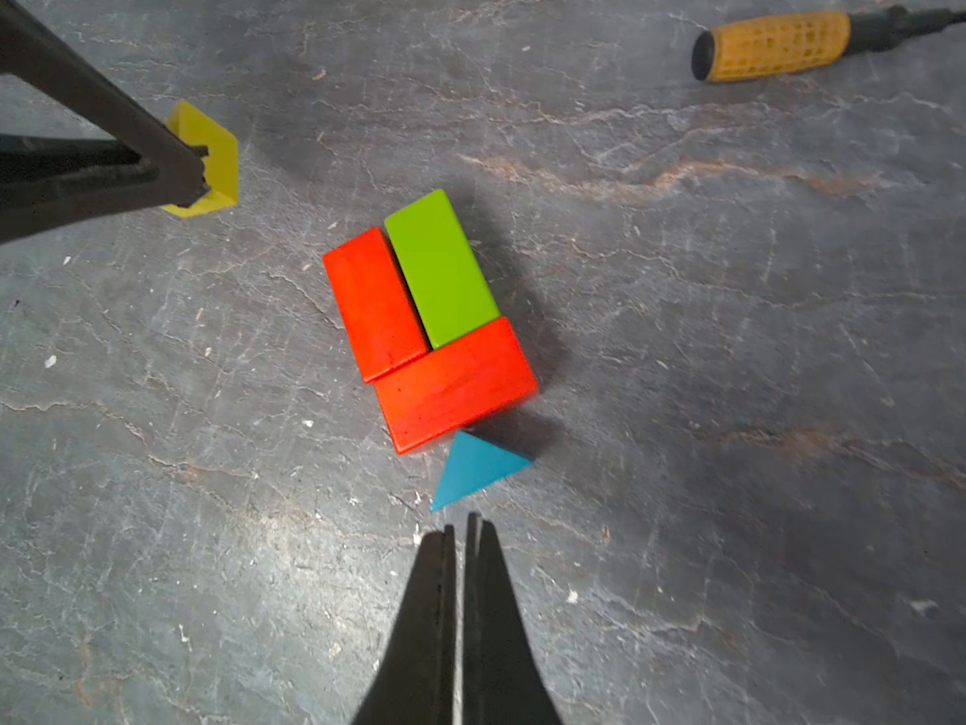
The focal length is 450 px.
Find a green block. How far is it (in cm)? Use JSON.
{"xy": [453, 301], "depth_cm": 18.2}
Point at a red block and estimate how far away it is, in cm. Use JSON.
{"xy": [383, 325], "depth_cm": 18.6}
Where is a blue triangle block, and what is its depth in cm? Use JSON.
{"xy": [480, 464], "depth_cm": 16.5}
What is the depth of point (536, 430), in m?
0.190
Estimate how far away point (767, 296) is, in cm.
18.3
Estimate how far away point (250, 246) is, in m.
0.248
